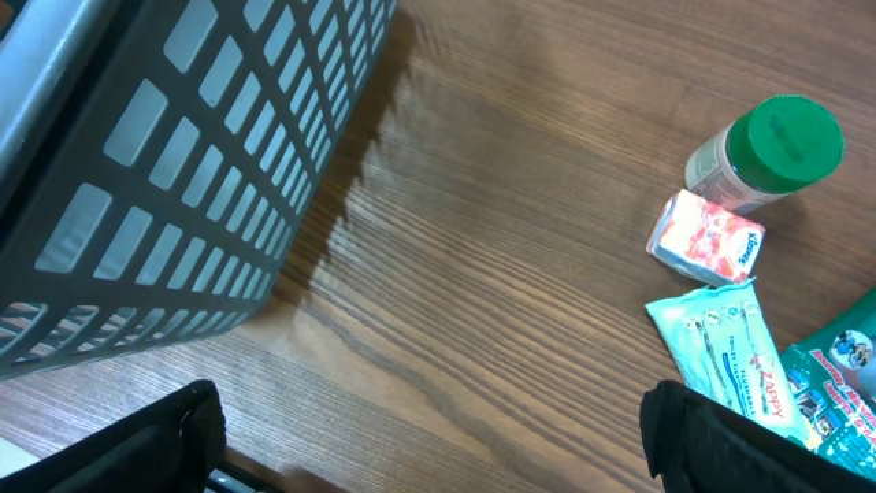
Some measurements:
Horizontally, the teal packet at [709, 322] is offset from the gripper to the right.
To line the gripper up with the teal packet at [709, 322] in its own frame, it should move 20.2 cm right and 12.2 cm down.
